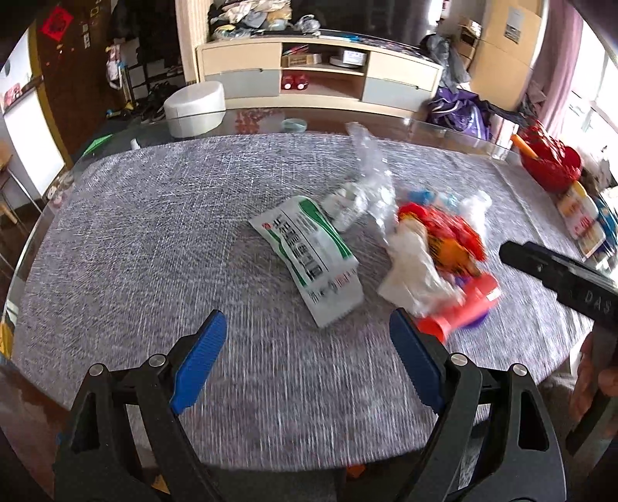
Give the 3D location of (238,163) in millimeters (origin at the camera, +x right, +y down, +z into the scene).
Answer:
(-93, -111, 287)

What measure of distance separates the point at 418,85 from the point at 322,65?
61.0 cm

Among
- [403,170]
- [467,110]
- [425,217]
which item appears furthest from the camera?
[467,110]

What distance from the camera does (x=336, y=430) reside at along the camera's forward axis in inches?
5.13

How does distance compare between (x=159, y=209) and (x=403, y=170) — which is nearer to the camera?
(x=159, y=209)

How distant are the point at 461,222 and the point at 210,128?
41.9 centimetres

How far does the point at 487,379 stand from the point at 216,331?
0.381ft

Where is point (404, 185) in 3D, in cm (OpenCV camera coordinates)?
(12.2, -8.2, 28.4)

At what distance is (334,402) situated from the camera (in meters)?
0.143

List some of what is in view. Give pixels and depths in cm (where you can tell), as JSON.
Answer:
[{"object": "red openwork basket", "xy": [552, 162]}, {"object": "counter", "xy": [154, 239], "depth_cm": 21.1}]

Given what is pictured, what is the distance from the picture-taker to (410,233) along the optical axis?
0.183 metres

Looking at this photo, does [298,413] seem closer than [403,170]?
Yes

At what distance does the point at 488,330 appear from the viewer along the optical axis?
176mm

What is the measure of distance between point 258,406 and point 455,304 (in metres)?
0.162

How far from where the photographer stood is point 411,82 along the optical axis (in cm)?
111.4

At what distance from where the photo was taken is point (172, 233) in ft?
0.712

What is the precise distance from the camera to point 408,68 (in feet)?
3.388

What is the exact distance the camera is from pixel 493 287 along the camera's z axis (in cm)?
16.2
